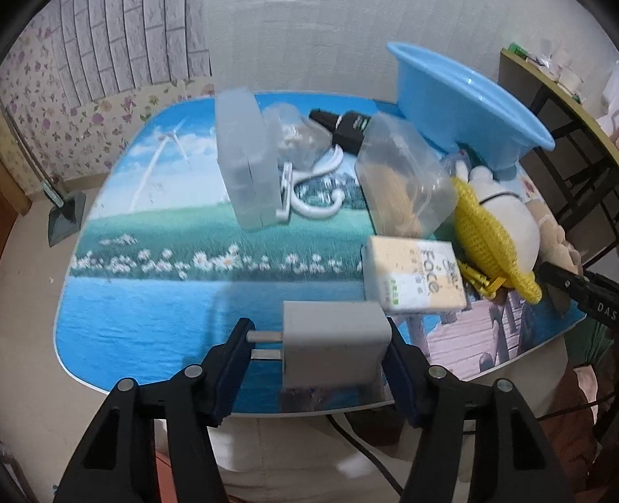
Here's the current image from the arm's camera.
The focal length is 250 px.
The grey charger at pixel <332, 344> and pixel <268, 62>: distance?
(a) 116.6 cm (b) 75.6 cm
(b)
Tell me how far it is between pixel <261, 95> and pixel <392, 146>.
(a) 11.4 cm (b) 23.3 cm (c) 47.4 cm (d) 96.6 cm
(b)
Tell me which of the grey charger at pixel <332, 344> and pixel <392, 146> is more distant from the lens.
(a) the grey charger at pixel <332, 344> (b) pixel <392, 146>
(b)
